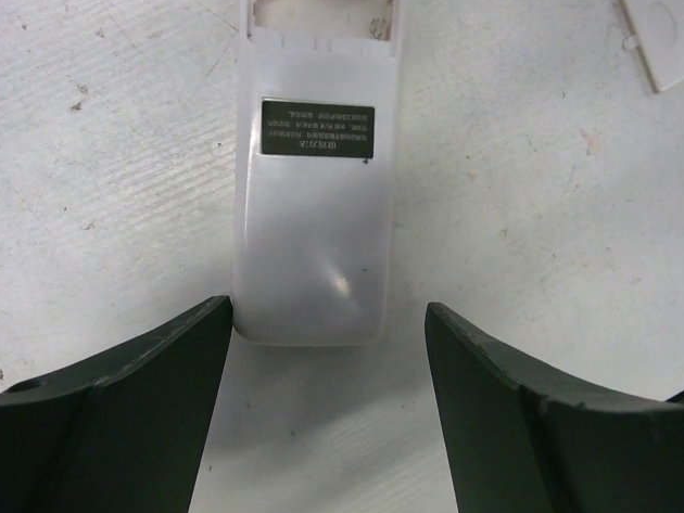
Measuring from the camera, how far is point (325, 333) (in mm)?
151

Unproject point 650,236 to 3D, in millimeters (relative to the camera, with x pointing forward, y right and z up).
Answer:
(184, 134, 9)

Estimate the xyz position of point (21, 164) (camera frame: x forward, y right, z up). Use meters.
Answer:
(0.142, -0.108, 0.031)

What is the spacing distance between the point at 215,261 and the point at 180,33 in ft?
0.26

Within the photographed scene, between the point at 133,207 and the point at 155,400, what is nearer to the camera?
the point at 155,400

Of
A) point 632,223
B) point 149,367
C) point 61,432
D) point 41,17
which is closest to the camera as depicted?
point 61,432

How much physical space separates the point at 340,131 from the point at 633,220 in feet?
0.44

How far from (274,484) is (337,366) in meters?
0.05

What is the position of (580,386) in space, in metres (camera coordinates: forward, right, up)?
(0.077, 0.044, -0.024)

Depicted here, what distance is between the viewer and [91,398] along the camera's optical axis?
70mm

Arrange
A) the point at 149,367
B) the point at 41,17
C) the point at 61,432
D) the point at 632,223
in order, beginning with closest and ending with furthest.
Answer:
the point at 61,432 → the point at 149,367 → the point at 41,17 → the point at 632,223

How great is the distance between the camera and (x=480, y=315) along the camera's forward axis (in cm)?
17.5

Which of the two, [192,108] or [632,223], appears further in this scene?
[632,223]

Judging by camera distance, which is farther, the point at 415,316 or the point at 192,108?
the point at 415,316

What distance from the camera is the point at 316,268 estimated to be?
146mm

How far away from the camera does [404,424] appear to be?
17.5 cm

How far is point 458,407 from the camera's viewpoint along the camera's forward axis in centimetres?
10.8

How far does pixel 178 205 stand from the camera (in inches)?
5.98

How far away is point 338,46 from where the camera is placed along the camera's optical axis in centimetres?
14.2

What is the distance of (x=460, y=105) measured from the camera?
0.17m

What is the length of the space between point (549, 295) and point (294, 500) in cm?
13.5

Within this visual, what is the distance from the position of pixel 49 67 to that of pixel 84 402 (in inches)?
4.98

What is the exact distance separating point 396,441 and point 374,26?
0.16 meters
